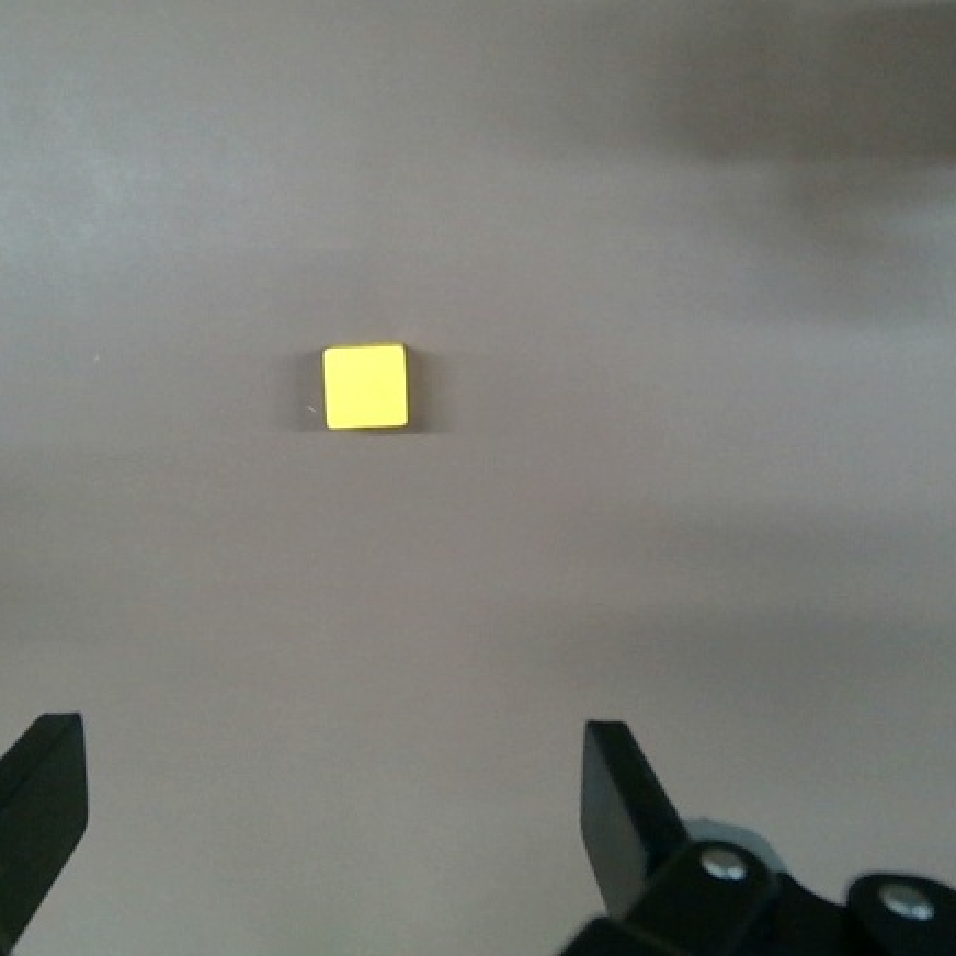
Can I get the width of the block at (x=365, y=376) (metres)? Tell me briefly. Best guess: 0.049 meters.
